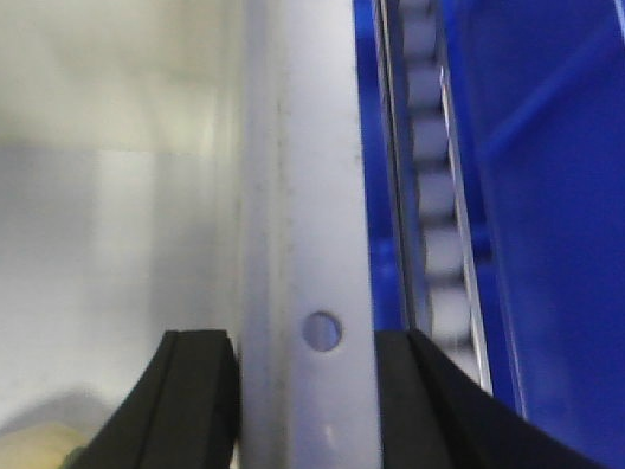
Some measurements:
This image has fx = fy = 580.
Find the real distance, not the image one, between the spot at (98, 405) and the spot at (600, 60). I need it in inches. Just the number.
10.4

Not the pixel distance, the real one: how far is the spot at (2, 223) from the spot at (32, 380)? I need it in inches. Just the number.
3.1

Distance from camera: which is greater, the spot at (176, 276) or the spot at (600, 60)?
spot at (176, 276)

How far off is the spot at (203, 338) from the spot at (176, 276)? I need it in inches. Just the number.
8.4

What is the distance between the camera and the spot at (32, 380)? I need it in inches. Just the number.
11.0

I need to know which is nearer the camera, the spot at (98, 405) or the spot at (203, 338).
spot at (203, 338)

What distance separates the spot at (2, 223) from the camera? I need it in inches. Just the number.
11.4

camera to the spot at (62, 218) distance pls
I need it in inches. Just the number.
11.5

